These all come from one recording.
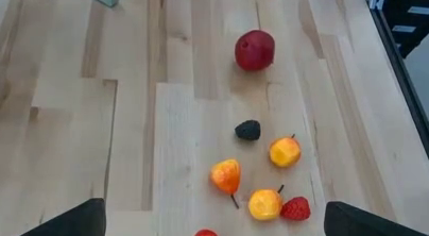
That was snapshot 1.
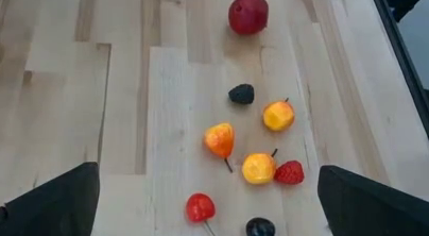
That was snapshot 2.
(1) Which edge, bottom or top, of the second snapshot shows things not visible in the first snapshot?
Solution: Bottom
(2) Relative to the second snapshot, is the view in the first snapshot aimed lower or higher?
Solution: Higher
